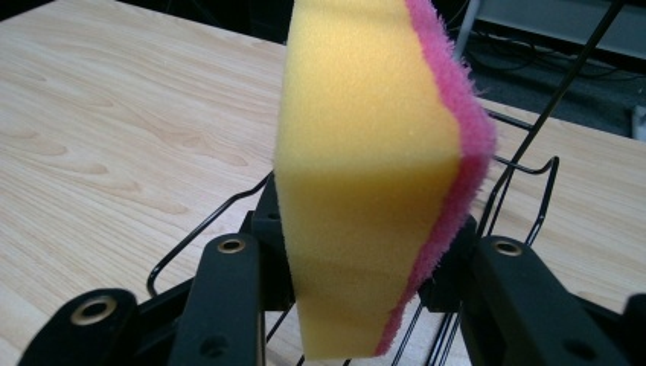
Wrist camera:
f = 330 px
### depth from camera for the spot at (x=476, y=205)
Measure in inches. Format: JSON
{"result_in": 9.5}

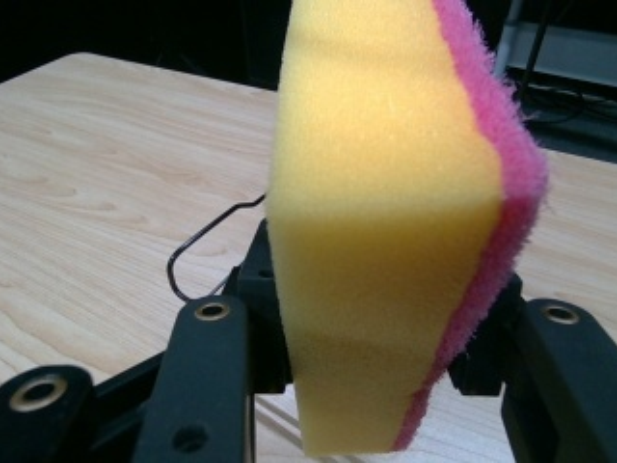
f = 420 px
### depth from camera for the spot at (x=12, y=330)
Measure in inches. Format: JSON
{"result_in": 10.8}

